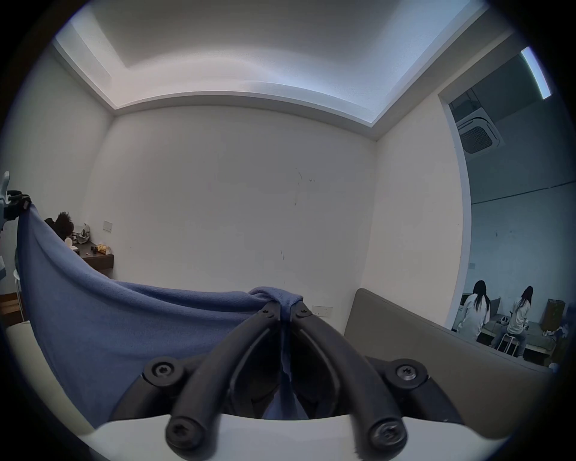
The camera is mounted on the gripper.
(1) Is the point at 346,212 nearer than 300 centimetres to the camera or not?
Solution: yes
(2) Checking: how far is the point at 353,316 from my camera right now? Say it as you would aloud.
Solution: one hundred fifteen centimetres
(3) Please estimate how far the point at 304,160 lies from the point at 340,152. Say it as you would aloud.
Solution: thirty-four centimetres
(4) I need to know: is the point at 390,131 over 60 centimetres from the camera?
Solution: yes
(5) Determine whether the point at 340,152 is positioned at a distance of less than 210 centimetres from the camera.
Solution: yes
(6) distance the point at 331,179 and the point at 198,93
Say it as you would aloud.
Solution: one hundred forty-six centimetres
